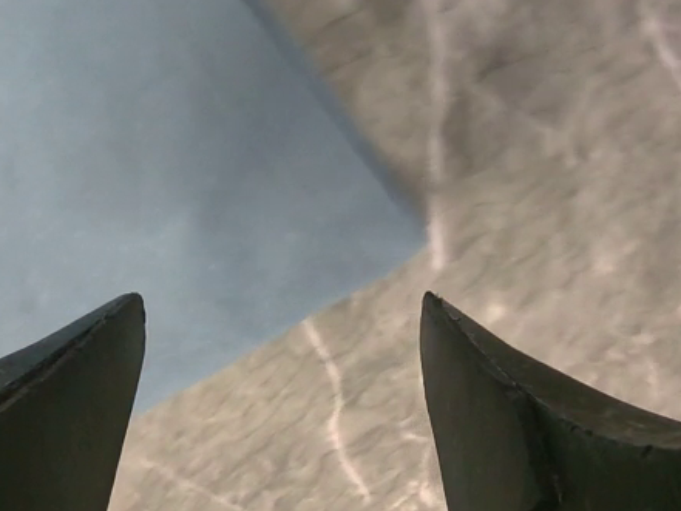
Input: Now find how far the surface at (587, 303) is from the surface at (243, 402).
Output: ~118 mm
Input: Now find how far the surface at (250, 355) is from the surface at (172, 169).
Output: ~68 mm
Input: Now find how far the surface at (570, 334) is from the surface at (510, 328).
Output: ~21 mm
Input: camera to the surface at (250, 355) distance pls
Output: ~197 mm
Input: Who's farther from the camera here, the surface at (510, 328) or the surface at (308, 115)?
Output: the surface at (510, 328)
Input: Which would the camera see as farther away: the surface at (587, 303) or the surface at (172, 169)?
Output: the surface at (587, 303)
Input: Estimate depth: the surface at (570, 334).
Output: ~207 mm
